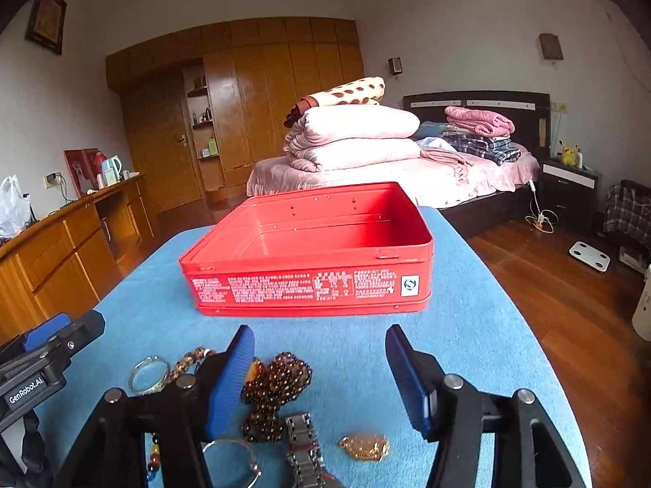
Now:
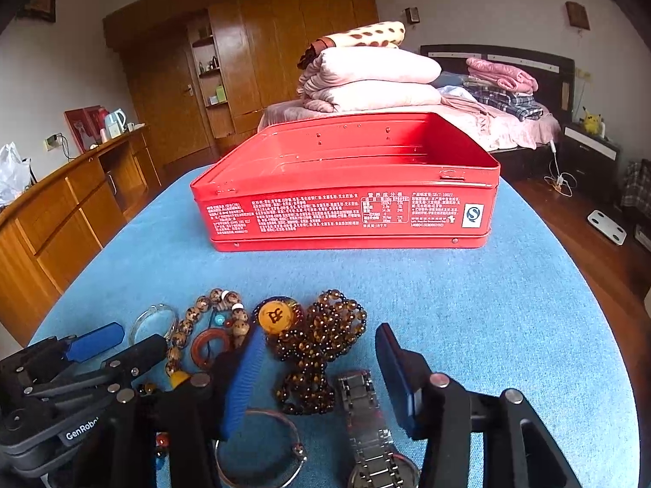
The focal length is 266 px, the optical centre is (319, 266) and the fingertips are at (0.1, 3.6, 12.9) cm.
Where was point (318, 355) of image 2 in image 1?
[272, 400]
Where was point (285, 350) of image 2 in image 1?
[248, 396]
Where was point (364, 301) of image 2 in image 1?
[313, 361]
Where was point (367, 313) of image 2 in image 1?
[313, 370]
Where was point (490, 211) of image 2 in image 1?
[426, 279]
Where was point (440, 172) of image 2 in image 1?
[376, 254]
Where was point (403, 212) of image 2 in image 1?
[348, 287]
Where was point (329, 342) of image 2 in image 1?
[281, 391]
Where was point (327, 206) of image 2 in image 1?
[286, 283]
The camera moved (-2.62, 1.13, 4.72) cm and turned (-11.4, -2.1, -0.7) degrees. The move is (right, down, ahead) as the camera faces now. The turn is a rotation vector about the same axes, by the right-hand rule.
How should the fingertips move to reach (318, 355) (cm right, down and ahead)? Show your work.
Match in image 1: (272, 400)
Lens distortion: too large to triangulate
Depth by eye ≈ 12.9 cm
Right of the camera ≈ -0.1 cm
Down from the camera ≈ 4.5 cm
From the fingertips = (right, down, depth) - fingertips = (-0.1, 4.5, 12.9) - (0.1, 3.6, 12.9) = (-0.2, 0.9, 0.0) cm
Between the fingers? yes
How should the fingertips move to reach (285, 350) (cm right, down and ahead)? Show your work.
Match in image 1: (248, 396)
Lens distortion: too large to triangulate
Depth by eye ≈ 13.8 cm
Right of the camera ≈ -1.9 cm
Down from the camera ≈ 4.5 cm
From the fingertips = (right, down, depth) - fingertips = (-1.9, 4.5, 13.8) - (0.1, 3.6, 12.9) = (-2.0, 0.9, 0.9) cm
Between the fingers? maybe
